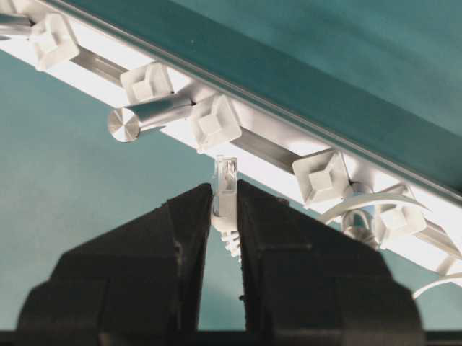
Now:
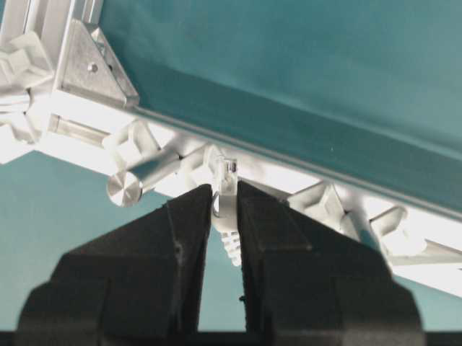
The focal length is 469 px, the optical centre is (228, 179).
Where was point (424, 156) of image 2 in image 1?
[276, 57]
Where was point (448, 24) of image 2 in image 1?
out of view
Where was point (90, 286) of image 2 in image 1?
on the gripper
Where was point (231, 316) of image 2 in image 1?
[98, 194]
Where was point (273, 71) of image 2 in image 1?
out of view
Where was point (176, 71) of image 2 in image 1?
out of view
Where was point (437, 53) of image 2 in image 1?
out of view
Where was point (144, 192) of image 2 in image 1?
moved
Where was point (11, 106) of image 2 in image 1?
out of view
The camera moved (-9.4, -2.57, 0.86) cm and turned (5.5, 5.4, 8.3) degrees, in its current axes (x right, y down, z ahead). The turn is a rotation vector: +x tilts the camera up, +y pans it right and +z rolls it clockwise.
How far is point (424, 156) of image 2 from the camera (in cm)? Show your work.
Same point in image 1: (276, 57)
Lens distortion: small
With the camera's turn undone = (276, 57) rotated by (-5.5, -5.4, -8.3) degrees = (217, 102)
Disparity in x = 217 - 424 = -207 px
Pixels from centre = 217 - 228 = -11 px
Depth = (focal length * move right - pixels from centre * move ahead) / disparity = (469 * (-9.4) - (-11) * 0.86) / (-207) = (-4408.6 - (-9.46)) / (-207) = -4399.14 / (-207) = 21.3 cm
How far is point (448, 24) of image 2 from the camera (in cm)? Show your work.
Same point in image 1: out of view, so can't triangulate
Depth by eye ≈ 20.0 cm
